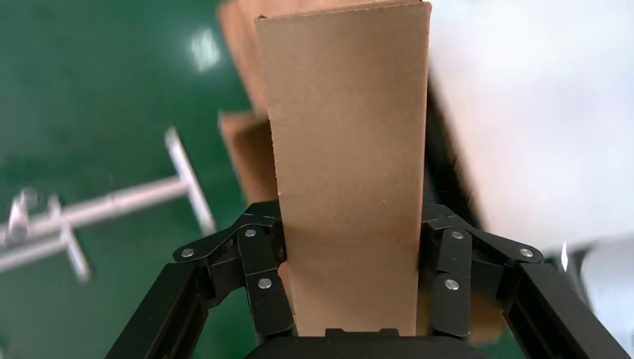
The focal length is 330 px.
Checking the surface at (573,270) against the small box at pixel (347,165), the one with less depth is the small box at pixel (347,165).
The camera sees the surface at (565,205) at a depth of 55 centimetres.
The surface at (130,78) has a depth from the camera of 70 centimetres.
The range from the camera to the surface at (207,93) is 66 centimetres.
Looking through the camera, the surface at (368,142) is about 12 centimetres away.
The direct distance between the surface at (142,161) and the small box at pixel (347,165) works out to 72 centimetres.
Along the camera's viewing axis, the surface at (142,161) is 72 centimetres out.
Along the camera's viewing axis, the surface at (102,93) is 72 centimetres out.
